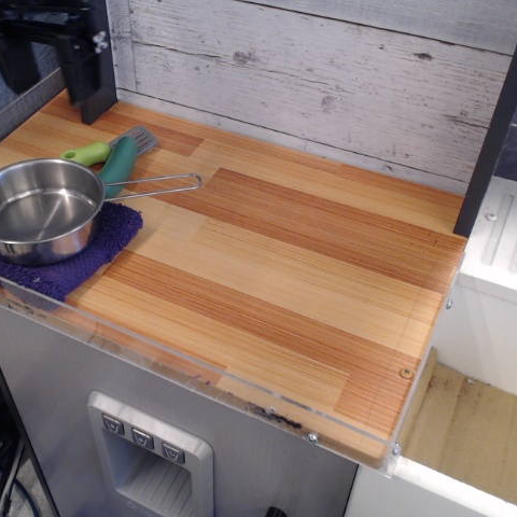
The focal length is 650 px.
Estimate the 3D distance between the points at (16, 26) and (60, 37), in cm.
4.7
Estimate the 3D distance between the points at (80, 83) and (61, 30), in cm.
3.4
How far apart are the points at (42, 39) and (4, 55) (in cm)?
3.6
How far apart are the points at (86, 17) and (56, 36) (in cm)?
3.0
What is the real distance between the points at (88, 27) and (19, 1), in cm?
4.6
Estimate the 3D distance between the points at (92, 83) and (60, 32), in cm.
4.5
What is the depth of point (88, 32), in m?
0.401
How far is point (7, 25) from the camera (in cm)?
43.2
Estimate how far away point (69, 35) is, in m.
0.399
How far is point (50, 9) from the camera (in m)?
0.396
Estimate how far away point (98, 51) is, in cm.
40.8
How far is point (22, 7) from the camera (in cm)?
40.2
